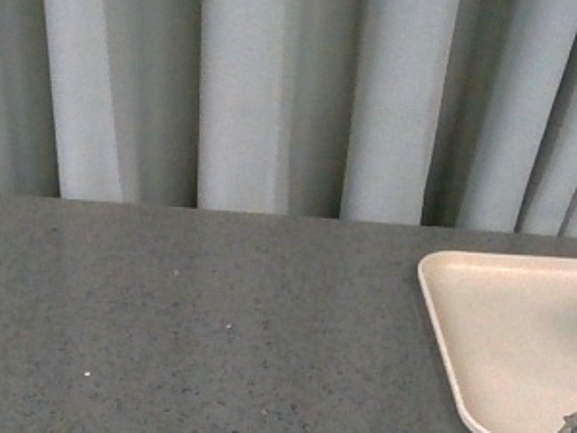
Operator: How distant is pixel (137, 144) from pixel (349, 253)? Measure in cm.
Robot: 21.2
Operator: Is the separation between pixel (516, 108) and the camera under 100 cm? Answer yes or no.
Robot: yes
Operator: Depth reading at pixel (533, 117)? Measure in cm.
Robot: 65.6
